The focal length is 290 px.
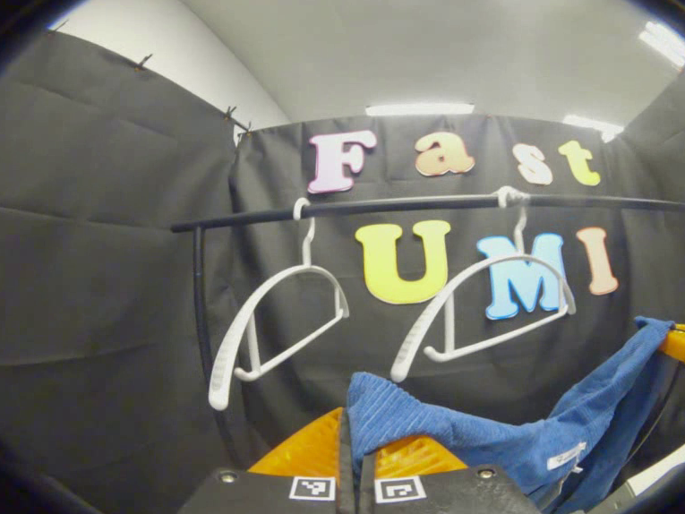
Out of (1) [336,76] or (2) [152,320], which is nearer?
(2) [152,320]

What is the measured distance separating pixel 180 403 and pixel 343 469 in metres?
0.954

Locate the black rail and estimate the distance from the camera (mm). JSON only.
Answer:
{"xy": [439, 202], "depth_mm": 323}

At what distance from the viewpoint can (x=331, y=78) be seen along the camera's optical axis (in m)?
2.169

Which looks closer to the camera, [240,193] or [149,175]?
[149,175]

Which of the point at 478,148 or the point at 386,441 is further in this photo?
the point at 478,148

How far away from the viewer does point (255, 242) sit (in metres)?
1.050

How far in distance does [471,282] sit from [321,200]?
643 millimetres

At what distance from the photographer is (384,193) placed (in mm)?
1037

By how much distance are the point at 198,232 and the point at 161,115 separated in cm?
81.0

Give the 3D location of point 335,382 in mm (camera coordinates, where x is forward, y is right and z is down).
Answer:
(882, -26, 483)

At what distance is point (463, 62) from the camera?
1690 mm

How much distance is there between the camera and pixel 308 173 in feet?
3.639

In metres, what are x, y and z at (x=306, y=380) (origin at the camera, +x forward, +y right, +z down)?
(0.911, -0.127, 0.488)

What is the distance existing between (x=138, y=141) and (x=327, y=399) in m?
1.191

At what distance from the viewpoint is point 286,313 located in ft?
3.237

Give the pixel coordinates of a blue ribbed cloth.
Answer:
(492, 435)

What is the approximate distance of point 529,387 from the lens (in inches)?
25.93

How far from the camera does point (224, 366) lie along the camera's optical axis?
0.560 feet
